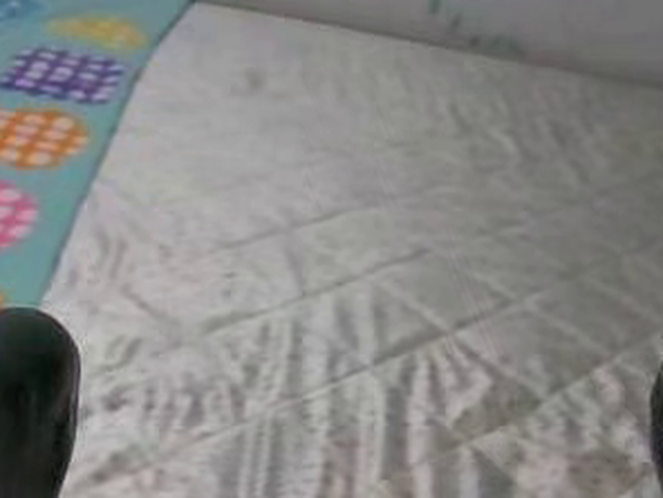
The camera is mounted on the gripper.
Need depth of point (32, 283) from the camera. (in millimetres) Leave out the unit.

706

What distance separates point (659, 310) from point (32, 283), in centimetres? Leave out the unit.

55.6

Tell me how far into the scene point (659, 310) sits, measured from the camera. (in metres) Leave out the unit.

0.846

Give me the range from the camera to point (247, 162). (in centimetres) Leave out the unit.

95.4

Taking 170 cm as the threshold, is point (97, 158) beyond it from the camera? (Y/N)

N

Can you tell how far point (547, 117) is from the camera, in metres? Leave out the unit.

1.240

